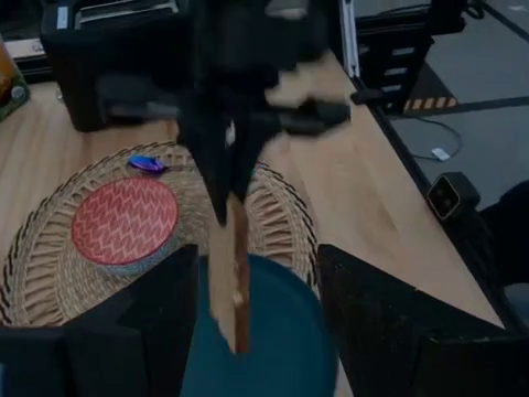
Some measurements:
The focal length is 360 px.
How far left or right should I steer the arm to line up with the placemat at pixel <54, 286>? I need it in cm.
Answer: 21.7 cm left
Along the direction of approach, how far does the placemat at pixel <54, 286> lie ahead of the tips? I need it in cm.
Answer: around 25.7 cm
